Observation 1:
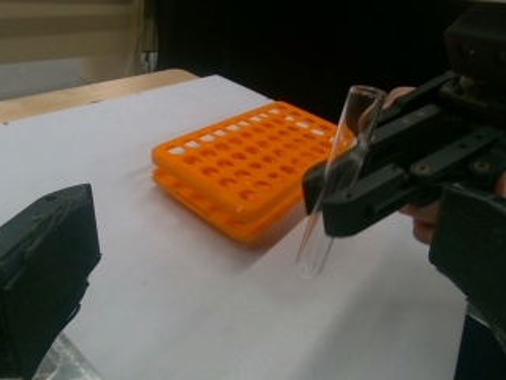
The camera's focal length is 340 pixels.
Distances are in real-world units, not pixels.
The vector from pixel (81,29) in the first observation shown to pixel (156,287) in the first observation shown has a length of 1.66 m.
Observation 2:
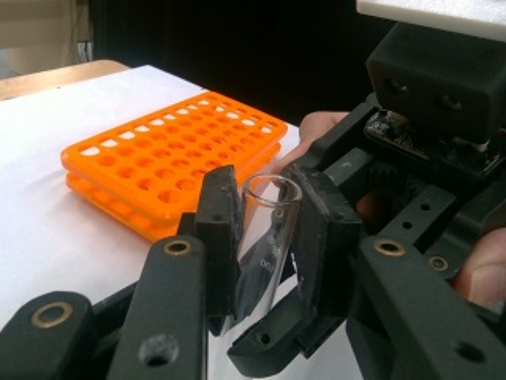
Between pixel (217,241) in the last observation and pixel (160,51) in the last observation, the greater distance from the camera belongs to pixel (160,51) in the last observation.
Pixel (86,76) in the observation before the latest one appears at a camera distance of 2.09 m.
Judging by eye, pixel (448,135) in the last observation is 0.14 m from the camera.
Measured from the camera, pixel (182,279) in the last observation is 0.06 m away.
